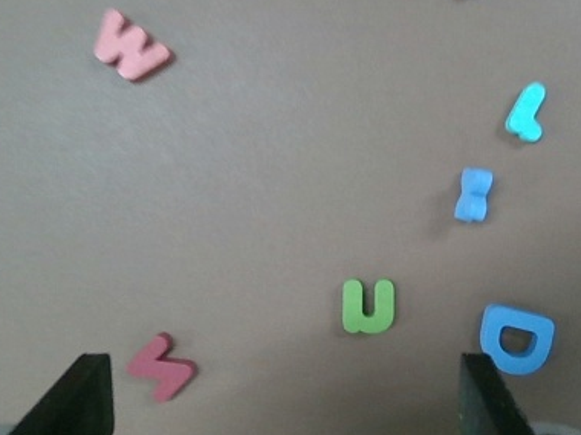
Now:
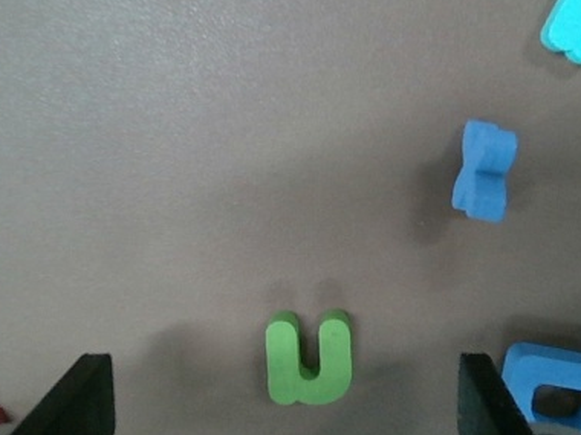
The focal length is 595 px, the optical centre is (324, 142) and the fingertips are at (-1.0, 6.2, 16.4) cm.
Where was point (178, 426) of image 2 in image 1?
[285, 346]
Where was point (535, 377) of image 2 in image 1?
[501, 322]
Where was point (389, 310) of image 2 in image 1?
[416, 277]
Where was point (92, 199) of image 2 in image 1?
[243, 203]
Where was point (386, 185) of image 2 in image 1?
[415, 203]
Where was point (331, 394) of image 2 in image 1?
[381, 326]
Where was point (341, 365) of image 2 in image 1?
[388, 309]
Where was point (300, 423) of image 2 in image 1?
[362, 344]
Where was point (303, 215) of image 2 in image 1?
[367, 219]
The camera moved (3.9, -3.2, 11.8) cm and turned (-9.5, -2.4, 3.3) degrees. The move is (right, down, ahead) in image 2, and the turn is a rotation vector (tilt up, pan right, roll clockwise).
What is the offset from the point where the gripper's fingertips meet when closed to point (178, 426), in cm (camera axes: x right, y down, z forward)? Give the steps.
Same point in image 1: (285, 346)
Lens distortion: small
With the camera's turn undone = (285, 346) rotated by (9.5, 2.4, -3.3) degrees = (320, 242)
Parallax in y = 242 − 426 = -184 px
Pixels from centre = 242 − 142 = 100 px
Depth = (focal length × move down − pixels from centre × move ahead) / parallax = (595 × (-3.2) − 100 × 11.8) / (-184) = (-1904 − 1180) / (-184) = -3084 / (-184) = 16.8 cm
Right of the camera ≈ -4.2 cm
Down from the camera ≈ 8.1 cm
From the fingertips = (right, down, depth) − fingertips = (-4.2, 8.1, 16.8) − (-1.0, 6.2, 16.4) = (-3.2, 1.9, 0.4) cm
Between the fingers? no
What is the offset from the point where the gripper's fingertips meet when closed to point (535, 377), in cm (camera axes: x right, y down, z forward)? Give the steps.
Same point in image 1: (501, 322)
Lens distortion: small
With the camera's turn undone = (501, 322) rotated by (9.5, 2.4, -3.3) degrees = (529, 209)
Parallax in y = 209 − 377 = -168 px
Pixels from centre = 209 − 142 = 67 px
Depth = (focal length × move down − pixels from centre × move ahead) / parallax = (595 × (-3.2) − 67 × 11.8) / (-168) = (-1904 − 790.6) / (-168) = -2694.6 / (-168) = 16.0 cm
Right of the camera = (x − centre x) × depth / focal length = (535 − 324) × 16.0 / 595 = 5.7 cm
Down from the camera = (y − centre y) × depth / focal length = (377 − 142) × 16.0 / 595 = 6.3 cm
From the fingertips = (right, down, depth) − fingertips = (5.7, 6.3, 16.0) − (-1.0, 6.2, 16.4) = (6.7, 0.1, -0.4) cm
Between the fingers? no
